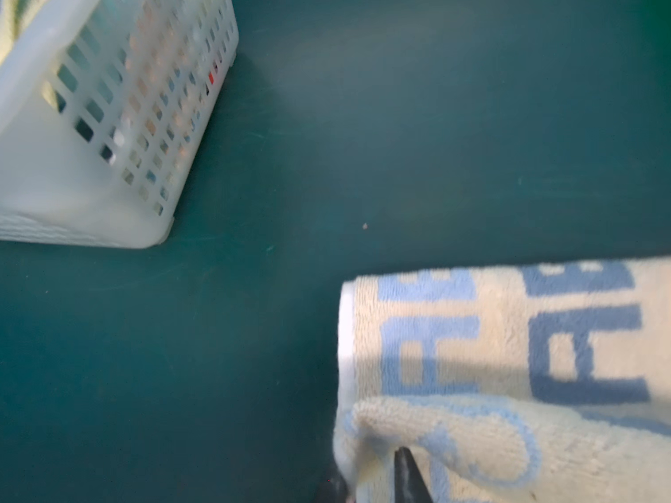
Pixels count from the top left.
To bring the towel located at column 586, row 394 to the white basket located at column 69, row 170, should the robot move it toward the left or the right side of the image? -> Left.
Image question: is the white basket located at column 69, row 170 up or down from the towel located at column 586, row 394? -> Up.
